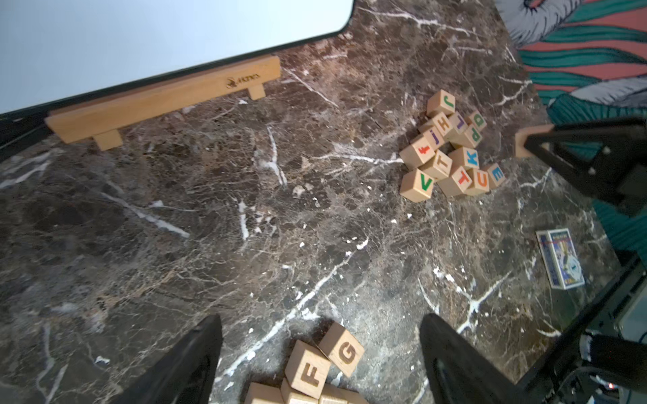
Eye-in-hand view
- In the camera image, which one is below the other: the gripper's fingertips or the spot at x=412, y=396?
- The spot at x=412, y=396
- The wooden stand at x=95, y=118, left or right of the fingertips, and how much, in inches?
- 6.7 inches left
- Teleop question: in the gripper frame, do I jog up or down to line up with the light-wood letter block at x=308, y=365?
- Down
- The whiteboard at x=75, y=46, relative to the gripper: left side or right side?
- Left
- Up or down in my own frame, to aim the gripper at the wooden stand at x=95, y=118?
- Up
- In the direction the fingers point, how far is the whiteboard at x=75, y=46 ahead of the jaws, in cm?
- 12.3 centimeters
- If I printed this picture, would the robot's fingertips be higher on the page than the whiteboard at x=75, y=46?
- No
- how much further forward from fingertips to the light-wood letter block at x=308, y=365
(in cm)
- 5.7 centimeters
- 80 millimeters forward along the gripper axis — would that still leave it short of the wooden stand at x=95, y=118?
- Yes
